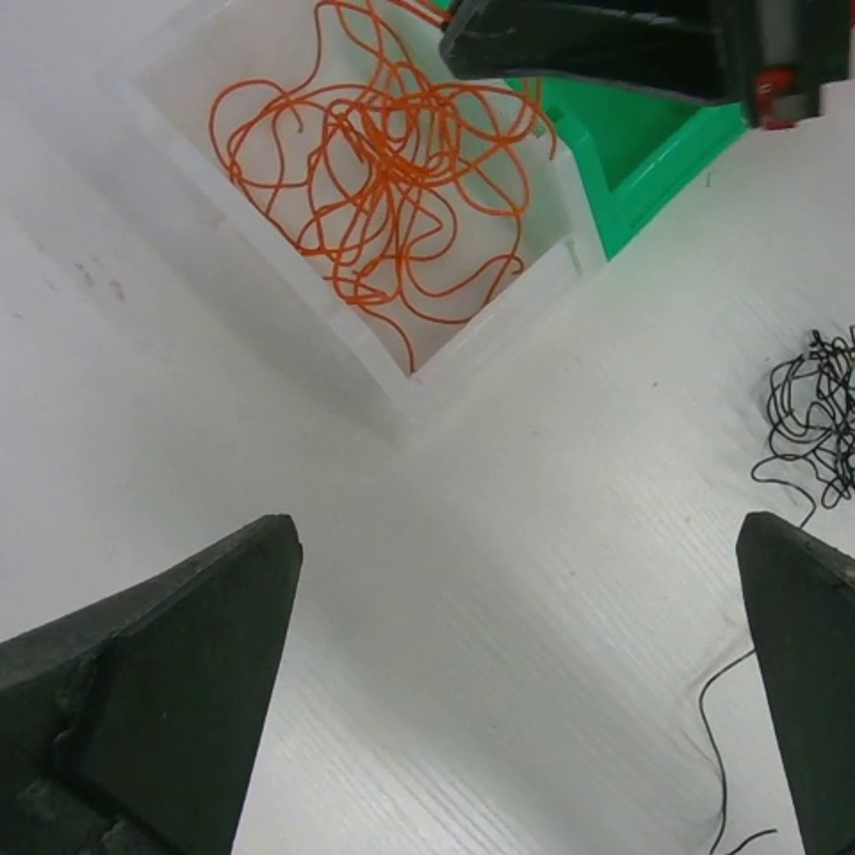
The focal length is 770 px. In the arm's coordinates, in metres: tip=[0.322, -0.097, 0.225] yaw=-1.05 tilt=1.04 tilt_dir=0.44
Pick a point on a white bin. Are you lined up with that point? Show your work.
White bin: pixel (223, 43)
Spot straight below the gripper: (457, 541)
Offset right in the picture ≈ -0.101 m
Offset up in the picture ≈ 0.200 m
Picture right, in the arm's axes = (cos(yaw), sin(yaw)) = (cos(-1.05), sin(-1.05)) = (0.498, -0.867)
Picture up, in the arm's axes = (-sin(yaw), cos(yaw)) = (0.867, 0.498)
Move = offset right · picture right + offset up · picture up = -0.101 · (0.498, -0.867) + 0.200 · (0.867, 0.498) = (0.123, 0.187) m
Goal = tip + move = (0.322, -0.097) + (0.123, 0.187) = (0.445, 0.090) m
Length of the move = √(0.123² + 0.187²) = 0.224 m
Lined up (within 0.02 m)? 0.224 ≥ 0.02, so no
